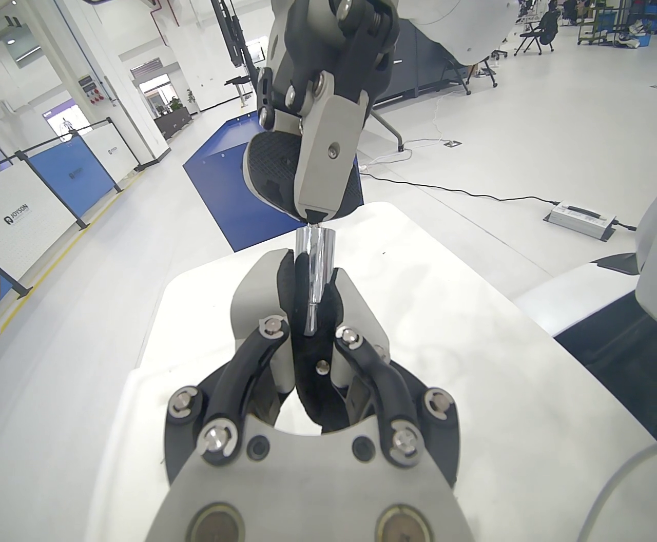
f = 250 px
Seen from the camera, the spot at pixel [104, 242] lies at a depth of 2.72 meters.
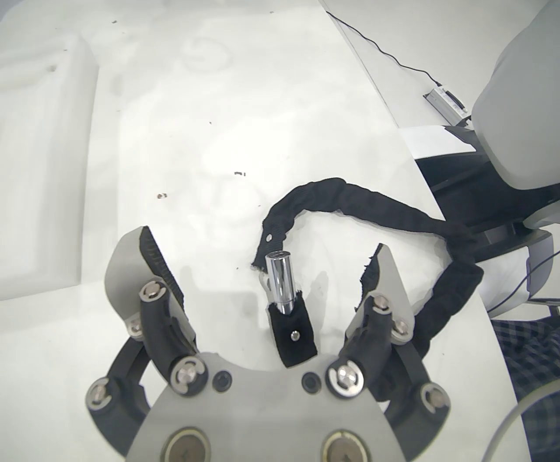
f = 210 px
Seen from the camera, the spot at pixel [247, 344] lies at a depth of 0.17 meters.
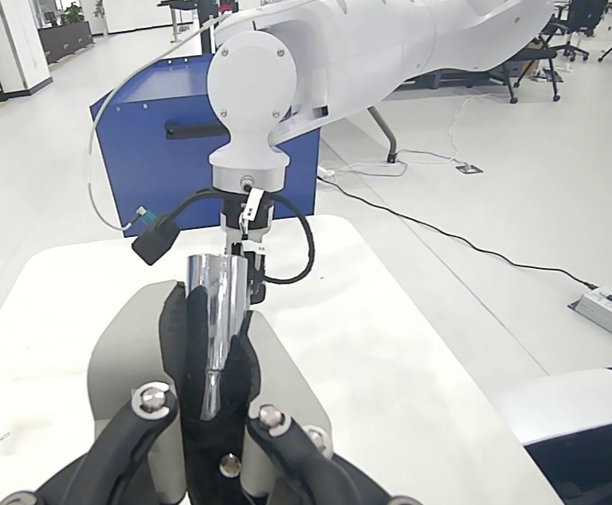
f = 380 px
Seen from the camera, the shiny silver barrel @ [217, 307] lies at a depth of 0.11 meters.
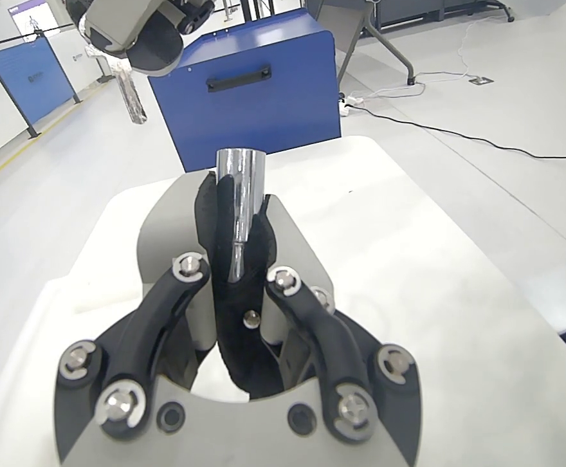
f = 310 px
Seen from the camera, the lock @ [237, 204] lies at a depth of 0.11 meters.
